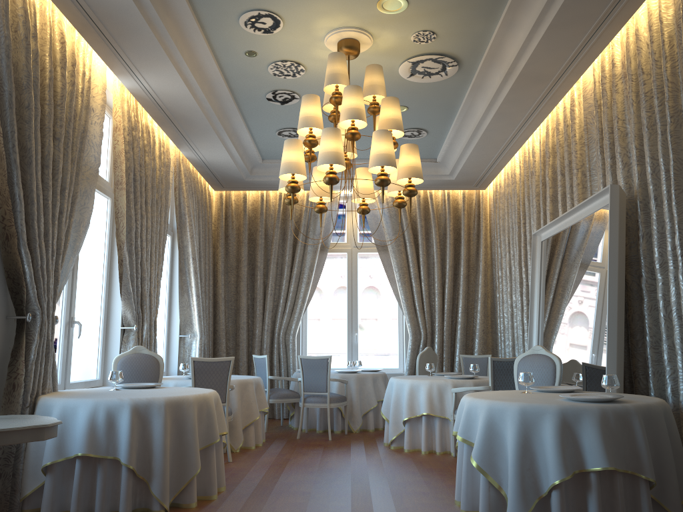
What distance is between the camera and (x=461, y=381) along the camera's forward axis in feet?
22.7

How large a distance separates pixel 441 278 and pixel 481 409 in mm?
6336

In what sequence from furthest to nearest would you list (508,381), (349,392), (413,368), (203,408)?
(413,368), (349,392), (508,381), (203,408)

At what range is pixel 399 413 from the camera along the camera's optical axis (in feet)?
23.6

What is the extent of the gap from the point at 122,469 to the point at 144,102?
435 cm

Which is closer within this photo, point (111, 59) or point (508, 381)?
point (111, 59)

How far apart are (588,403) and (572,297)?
230cm

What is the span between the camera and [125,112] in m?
6.88

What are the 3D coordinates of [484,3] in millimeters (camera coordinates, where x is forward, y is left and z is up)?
(5405, -1307, 2313)

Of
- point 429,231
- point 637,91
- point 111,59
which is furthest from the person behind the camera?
point 429,231

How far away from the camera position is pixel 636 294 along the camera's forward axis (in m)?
5.33

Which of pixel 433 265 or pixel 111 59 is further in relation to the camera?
pixel 433 265

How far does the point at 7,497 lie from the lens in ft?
13.7

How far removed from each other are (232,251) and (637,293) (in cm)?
727

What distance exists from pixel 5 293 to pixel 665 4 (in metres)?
5.82

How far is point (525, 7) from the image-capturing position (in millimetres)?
5369

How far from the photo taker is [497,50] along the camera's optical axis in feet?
20.2

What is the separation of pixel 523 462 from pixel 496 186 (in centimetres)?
702

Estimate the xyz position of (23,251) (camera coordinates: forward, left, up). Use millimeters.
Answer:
(4556, 2448, 39)

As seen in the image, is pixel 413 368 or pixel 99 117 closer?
pixel 99 117

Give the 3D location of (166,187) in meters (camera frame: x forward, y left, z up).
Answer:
(8.21, 2.43, 0.95)

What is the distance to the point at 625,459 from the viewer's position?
12.5 ft

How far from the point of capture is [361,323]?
1727 centimetres
